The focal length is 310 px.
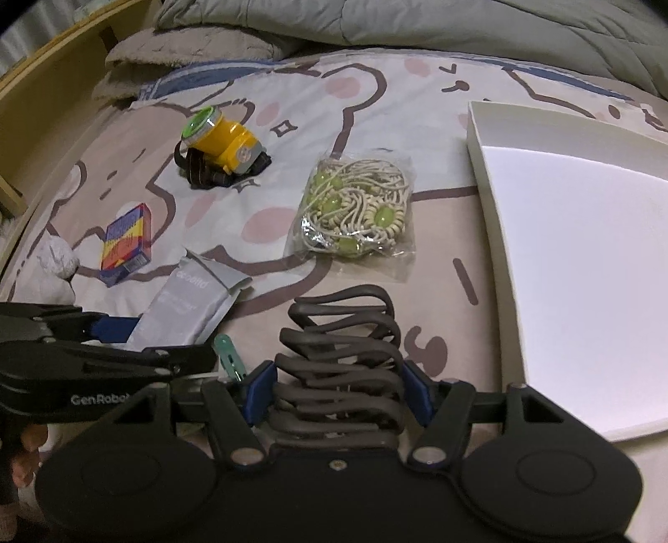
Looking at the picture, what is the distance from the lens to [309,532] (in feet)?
0.122

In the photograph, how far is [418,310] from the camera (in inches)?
7.37

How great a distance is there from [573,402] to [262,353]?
0.197 meters

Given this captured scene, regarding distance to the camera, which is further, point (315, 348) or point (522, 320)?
point (522, 320)

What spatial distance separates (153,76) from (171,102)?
0.174 m

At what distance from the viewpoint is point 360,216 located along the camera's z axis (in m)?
0.203

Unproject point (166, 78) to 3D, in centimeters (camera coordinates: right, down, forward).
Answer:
(-35.9, -43.3, 45.2)

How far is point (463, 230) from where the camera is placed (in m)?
0.212

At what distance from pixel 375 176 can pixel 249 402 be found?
0.182 m

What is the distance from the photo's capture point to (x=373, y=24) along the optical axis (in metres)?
0.416

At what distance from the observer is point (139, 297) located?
23.3 centimetres

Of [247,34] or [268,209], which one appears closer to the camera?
[268,209]

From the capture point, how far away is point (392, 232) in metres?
0.197

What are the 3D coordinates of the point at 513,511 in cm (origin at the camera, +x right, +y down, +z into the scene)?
(2.9, 3.7, 3.6)

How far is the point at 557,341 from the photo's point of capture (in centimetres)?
15.9

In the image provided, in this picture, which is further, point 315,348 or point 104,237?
point 104,237

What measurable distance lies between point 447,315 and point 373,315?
6.5cm
